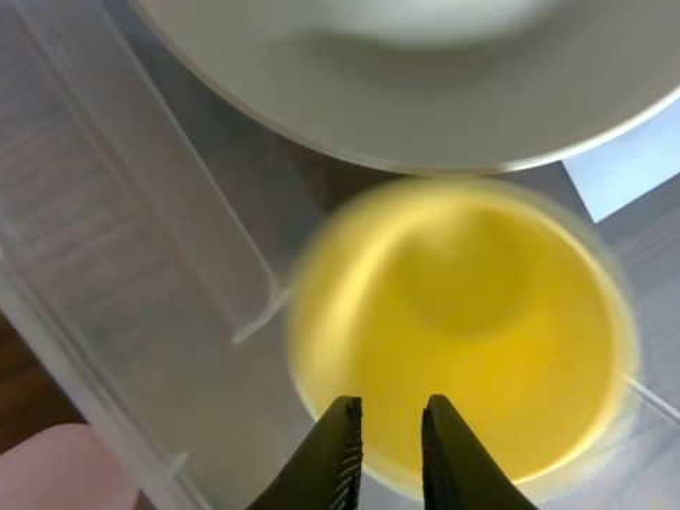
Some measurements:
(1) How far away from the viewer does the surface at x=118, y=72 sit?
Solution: Roughly 20.1 centimeters.
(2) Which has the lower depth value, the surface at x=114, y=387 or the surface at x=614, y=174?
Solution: The surface at x=614, y=174.
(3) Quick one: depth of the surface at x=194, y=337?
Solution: Roughly 21.9 centimeters.
